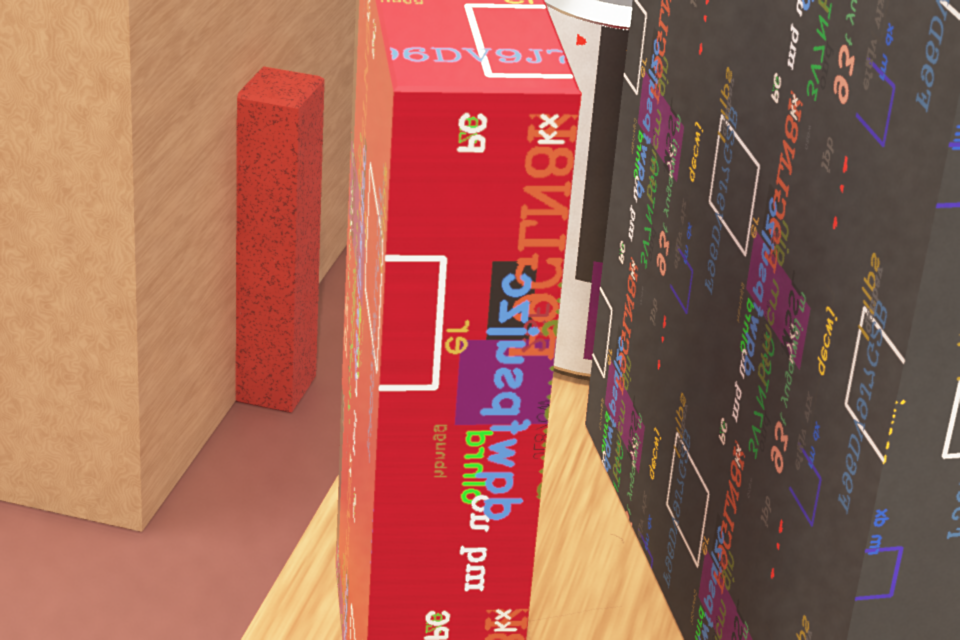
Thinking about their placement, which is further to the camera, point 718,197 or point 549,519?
point 549,519

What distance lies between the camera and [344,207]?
88.26 inches

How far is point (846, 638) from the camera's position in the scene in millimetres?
397

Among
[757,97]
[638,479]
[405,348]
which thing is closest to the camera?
[405,348]

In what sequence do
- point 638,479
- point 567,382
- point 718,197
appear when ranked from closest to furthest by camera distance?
1. point 718,197
2. point 638,479
3. point 567,382

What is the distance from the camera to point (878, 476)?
378 millimetres

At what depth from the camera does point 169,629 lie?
1679mm

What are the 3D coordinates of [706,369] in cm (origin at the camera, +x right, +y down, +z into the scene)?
(5.4, 1.2, 47.3)

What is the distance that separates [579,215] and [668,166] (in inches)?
3.30

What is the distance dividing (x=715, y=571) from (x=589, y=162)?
14.2cm

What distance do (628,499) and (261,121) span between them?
4.334 ft

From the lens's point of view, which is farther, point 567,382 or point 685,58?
point 567,382

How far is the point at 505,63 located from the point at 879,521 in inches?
4.51

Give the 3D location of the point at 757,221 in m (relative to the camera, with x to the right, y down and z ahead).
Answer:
(0.061, -0.022, 0.434)

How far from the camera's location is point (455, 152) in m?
0.358

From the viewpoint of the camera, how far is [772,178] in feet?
1.391

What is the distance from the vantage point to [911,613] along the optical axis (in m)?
0.397

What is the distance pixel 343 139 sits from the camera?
7.169 feet

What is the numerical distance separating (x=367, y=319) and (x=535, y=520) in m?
0.054

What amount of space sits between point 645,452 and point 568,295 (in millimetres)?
79

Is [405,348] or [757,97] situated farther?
[757,97]

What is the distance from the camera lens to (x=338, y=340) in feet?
6.904

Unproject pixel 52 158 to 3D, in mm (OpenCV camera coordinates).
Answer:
(-351, -133, 1618)
